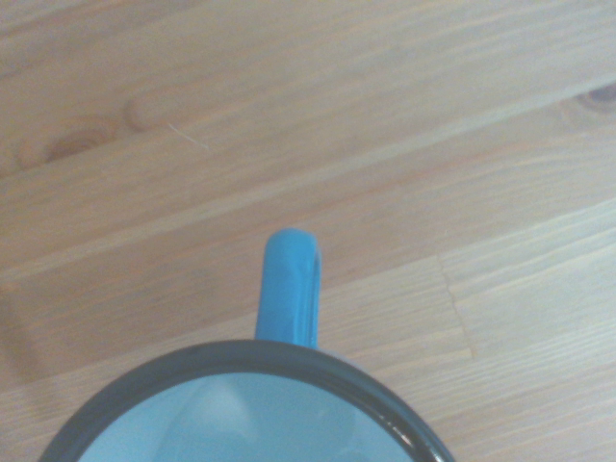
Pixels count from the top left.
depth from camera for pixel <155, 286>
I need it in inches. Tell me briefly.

The camera is 10.5 inches from pixel <155, 286>.

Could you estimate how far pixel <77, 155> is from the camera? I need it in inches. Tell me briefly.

Approximately 10.7 inches.

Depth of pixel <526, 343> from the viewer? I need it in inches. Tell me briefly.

Around 10.1 inches.

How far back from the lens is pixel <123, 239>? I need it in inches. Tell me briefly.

That's 10.6 inches.

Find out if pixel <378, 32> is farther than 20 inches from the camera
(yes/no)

No

